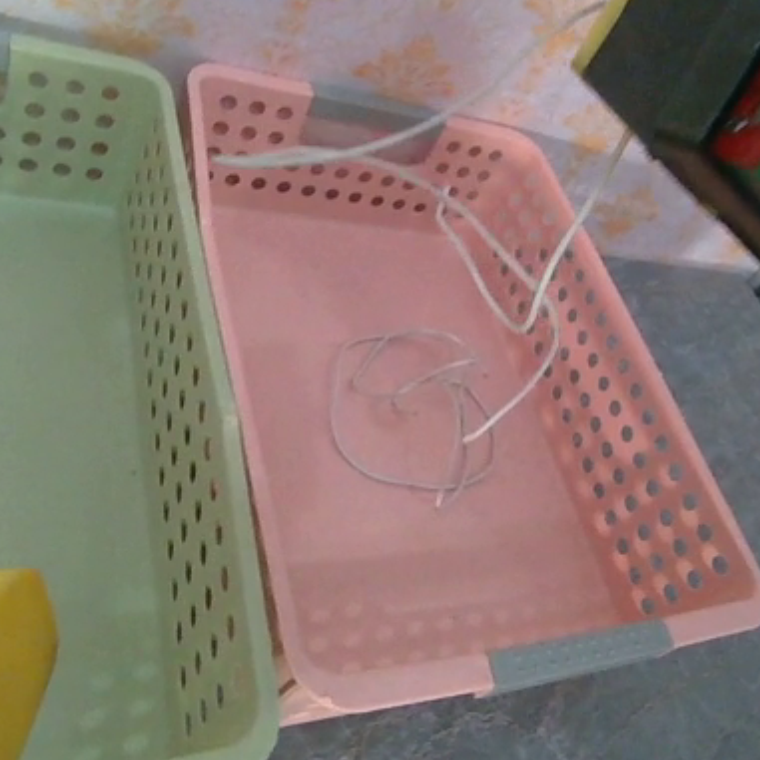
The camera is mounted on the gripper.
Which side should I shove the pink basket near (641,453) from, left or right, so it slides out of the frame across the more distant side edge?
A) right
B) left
A
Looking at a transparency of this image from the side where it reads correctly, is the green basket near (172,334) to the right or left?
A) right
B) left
B
